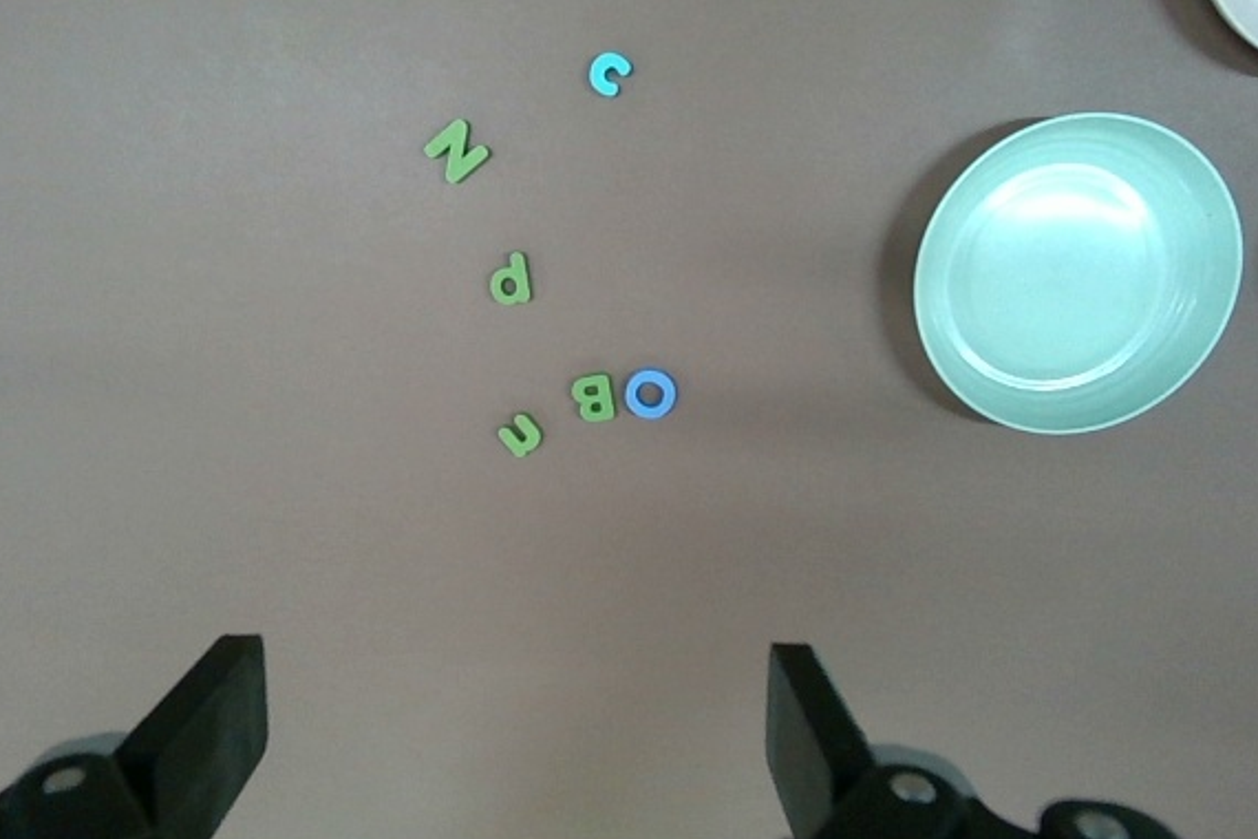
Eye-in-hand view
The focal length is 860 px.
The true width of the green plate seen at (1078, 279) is 19.6 cm.
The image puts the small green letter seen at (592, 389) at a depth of 56.8 cm.
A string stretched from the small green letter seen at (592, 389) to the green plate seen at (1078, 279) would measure 31.9 cm.
